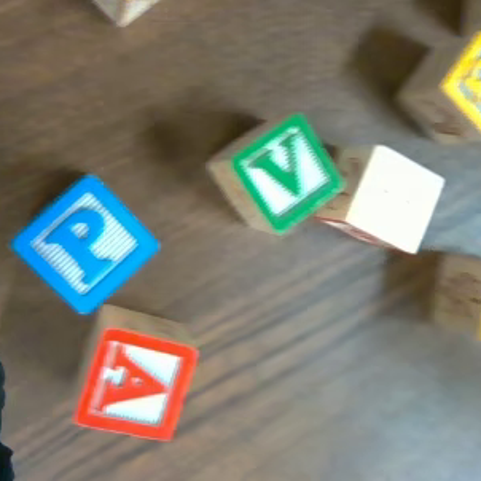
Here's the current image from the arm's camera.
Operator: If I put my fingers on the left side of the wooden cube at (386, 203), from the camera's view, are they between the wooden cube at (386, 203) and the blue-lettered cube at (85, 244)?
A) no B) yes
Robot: B
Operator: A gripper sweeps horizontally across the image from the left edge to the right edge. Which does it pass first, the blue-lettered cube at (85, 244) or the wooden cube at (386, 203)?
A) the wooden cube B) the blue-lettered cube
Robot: B
